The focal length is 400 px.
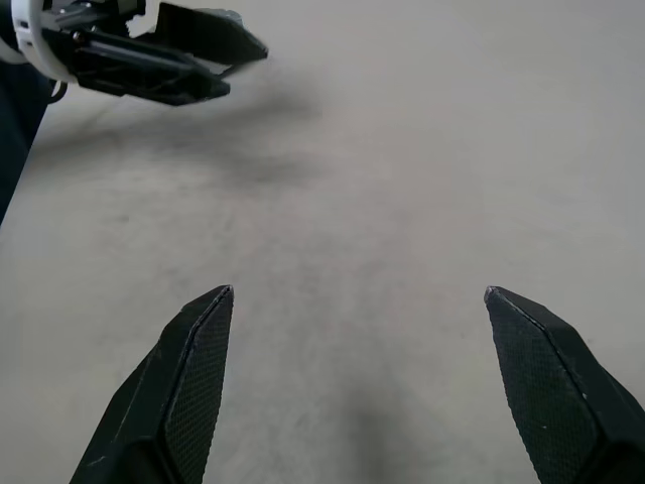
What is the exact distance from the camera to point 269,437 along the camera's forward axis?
0.158 m

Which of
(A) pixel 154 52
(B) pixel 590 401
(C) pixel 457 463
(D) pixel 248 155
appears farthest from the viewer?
(D) pixel 248 155

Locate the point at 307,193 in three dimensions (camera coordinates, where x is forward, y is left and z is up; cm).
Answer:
(23.9, 0.6, 2.9)

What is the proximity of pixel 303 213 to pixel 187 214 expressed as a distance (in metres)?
0.073

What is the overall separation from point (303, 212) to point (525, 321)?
158 millimetres

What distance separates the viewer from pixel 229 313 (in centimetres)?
10.1

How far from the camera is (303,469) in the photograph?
0.149m

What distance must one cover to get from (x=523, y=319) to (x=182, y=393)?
0.230 ft

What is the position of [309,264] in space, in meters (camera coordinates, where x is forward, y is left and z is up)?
(0.206, 0.004, -0.012)

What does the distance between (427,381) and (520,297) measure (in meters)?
0.077

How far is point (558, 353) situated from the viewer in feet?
0.237

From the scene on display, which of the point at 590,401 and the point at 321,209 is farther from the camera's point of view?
the point at 321,209

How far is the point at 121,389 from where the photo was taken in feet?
0.222

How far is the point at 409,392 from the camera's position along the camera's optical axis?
0.158 meters

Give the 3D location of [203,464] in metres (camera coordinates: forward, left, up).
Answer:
(0.075, 0.022, -0.042)

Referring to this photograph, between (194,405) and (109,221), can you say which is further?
(109,221)

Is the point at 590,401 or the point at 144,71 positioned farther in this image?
the point at 144,71

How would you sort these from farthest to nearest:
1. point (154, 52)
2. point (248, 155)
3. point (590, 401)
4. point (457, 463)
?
point (248, 155) → point (154, 52) → point (457, 463) → point (590, 401)

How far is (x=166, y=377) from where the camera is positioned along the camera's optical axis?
0.226ft

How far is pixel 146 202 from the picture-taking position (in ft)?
0.835

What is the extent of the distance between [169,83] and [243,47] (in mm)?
68

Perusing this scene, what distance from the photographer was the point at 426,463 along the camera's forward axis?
0.142 meters

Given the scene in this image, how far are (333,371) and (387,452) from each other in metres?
0.038
